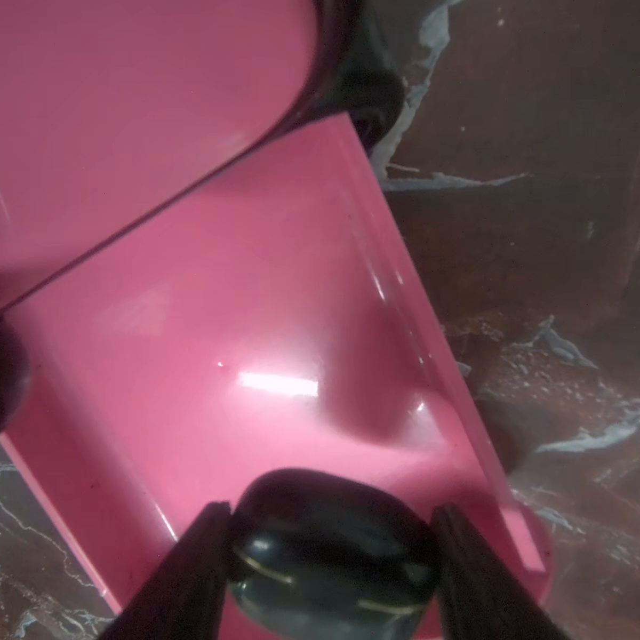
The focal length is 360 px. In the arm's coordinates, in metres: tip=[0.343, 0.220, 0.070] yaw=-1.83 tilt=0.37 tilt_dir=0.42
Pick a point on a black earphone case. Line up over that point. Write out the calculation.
Black earphone case: pixel (329, 560)
Going straight down, the gripper lands at: (330, 520)
Error right in the picture ~ 0.003 m
Error up in the picture ~ 0.001 m
Picture right, in the arm's axes = (cos(yaw), sin(yaw)) = (cos(-1.83), sin(-1.83)) = (-0.256, -0.967)
Picture up, in the arm's axes = (-sin(yaw), cos(yaw)) = (0.967, -0.256)
Move = error right * picture right + error up * picture up = 0.003 * (-0.256, -0.967) + 0.001 * (0.967, -0.256) = (0.000, -0.003) m
Goal = tip + move = (0.343, 0.220) + (0.000, -0.003) = (0.343, 0.217) m
Length of the move = sqrt(0.000**2 + (-0.003)**2) = 0.003 m
Lined up before the move (within 0.02 m)? 0.003 < 0.02, so yes
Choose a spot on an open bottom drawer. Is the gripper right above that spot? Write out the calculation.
Open bottom drawer: pixel (213, 344)
Going straight down, the gripper lands at: (330, 520)
Error right in the picture ~ -0.061 m
Error up in the picture ~ 0.029 m
Picture right, in the arm's axes = (cos(yaw), sin(yaw)) = (cos(-1.83), sin(-1.83)) = (-0.256, -0.967)
Picture up, in the arm's axes = (-sin(yaw), cos(yaw)) = (0.967, -0.256)
Move = error right * picture right + error up * picture up = -0.061 * (-0.256, -0.967) + 0.029 * (0.967, -0.256) = (0.044, 0.052) m
Goal = tip + move = (0.343, 0.220) + (0.044, 0.052) = (0.387, 0.272) m
Length of the move = sqrt(0.044**2 + 0.052**2) = 0.068 m
Lined up (within 0.02 m)? 0.068 >= 0.02, so no
